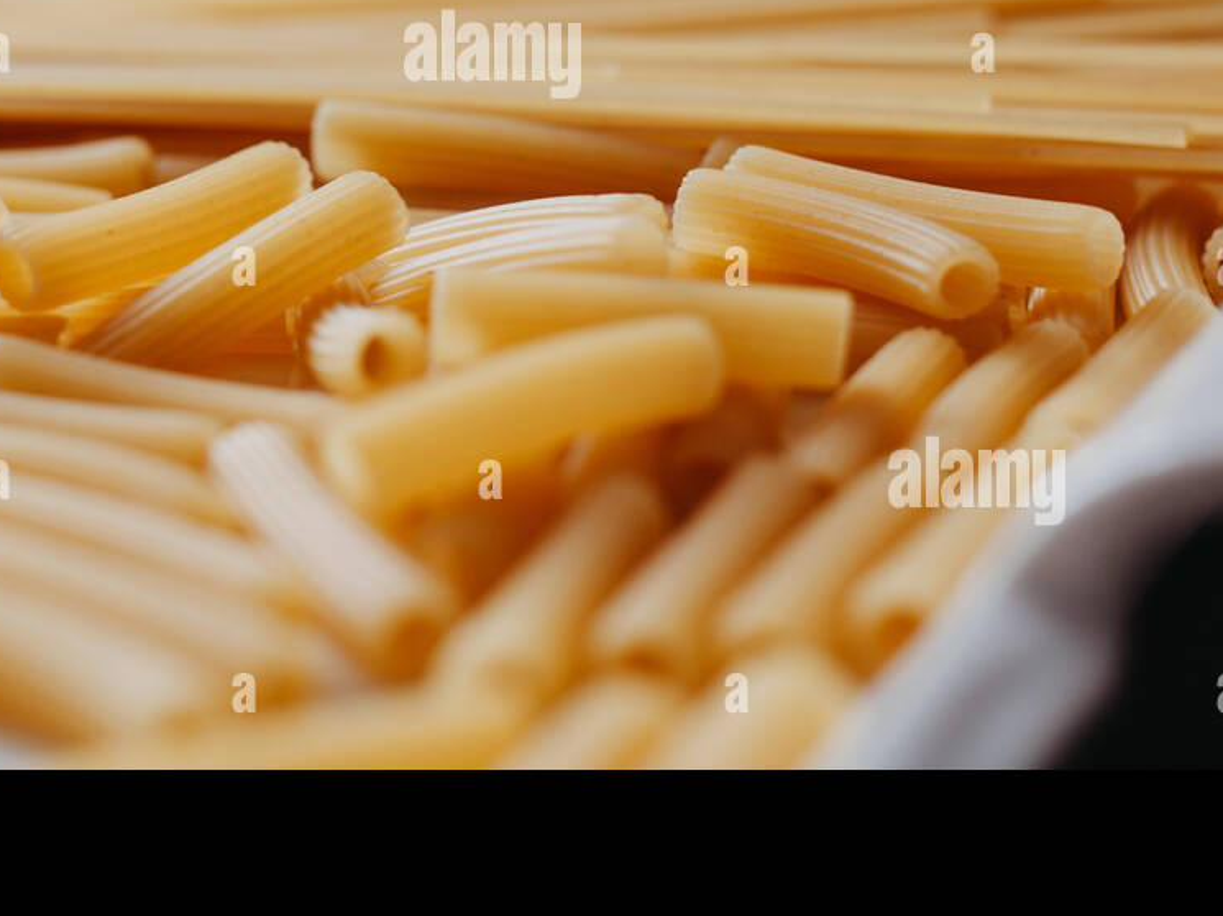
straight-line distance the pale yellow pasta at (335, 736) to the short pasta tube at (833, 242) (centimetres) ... 8
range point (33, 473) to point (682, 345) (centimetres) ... 6
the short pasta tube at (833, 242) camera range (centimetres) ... 28
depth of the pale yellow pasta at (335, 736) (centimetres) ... 23
